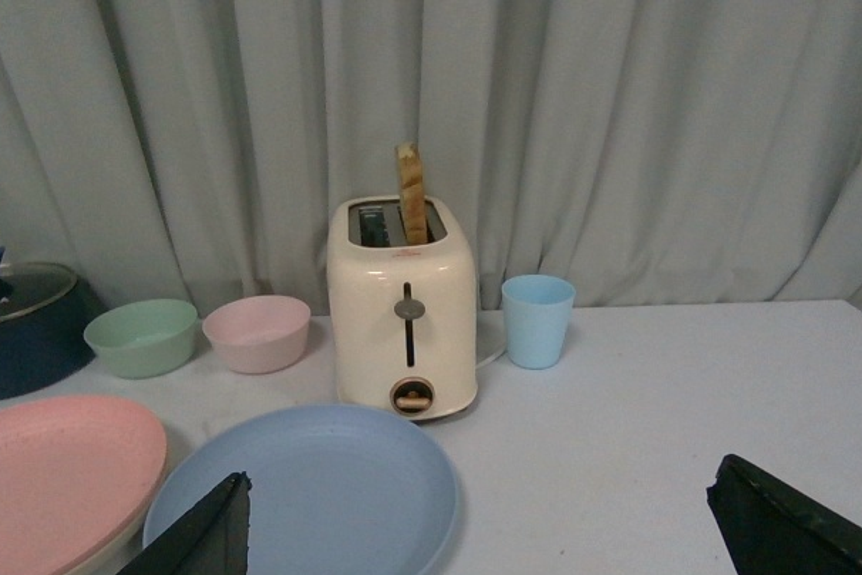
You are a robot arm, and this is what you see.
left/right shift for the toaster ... left 15 millimeters
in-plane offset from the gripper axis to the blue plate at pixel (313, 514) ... left 85 millimeters; down 261 millimeters
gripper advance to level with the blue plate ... 239 millimeters
